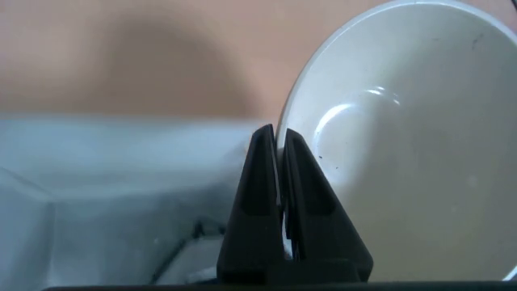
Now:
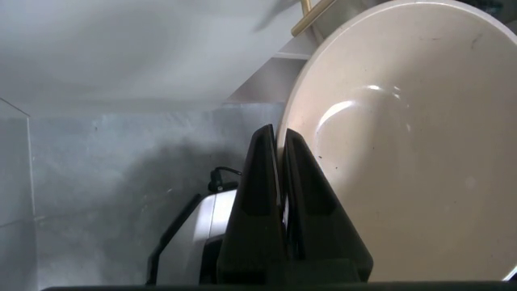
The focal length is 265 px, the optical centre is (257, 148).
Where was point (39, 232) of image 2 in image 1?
[55, 275]
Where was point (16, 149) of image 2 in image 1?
[49, 210]
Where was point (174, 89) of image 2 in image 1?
[171, 177]
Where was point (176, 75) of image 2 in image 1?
[172, 174]
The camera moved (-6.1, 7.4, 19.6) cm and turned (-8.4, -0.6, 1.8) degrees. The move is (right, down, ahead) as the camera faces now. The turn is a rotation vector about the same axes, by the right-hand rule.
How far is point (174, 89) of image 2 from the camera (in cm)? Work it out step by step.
In image 1: (171, 177)
Lens distortion: small
With the camera's turn undone = (171, 177) rotated by (8.4, 0.6, -1.8) degrees = (175, 141)
Parallax in y = 141 - 89 = 52 px
Pixels from centre = 141 - 148 = -7 px
Depth = (focal length * move down - pixels from centre * move ahead) / parallax = (265 * 7.4 - (-7) * 19.6) / 52 = (1961 - (-137.2)) / 52 = 2098.2 / 52 = 40.3 cm
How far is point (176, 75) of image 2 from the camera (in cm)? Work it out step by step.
In image 1: (172, 174)
Lens distortion: small
With the camera's turn undone = (172, 174) rotated by (8.4, 0.6, -1.8) degrees = (176, 138)
Parallax in y = 138 - 75 = 63 px
Pixels from centre = 138 - 148 = -10 px
Depth = (focal length * move down - pixels from centre * move ahead) / parallax = (265 * 7.4 - (-10) * 19.6) / 63 = (1961 - (-196)) / 63 = 2157 / 63 = 34.2 cm
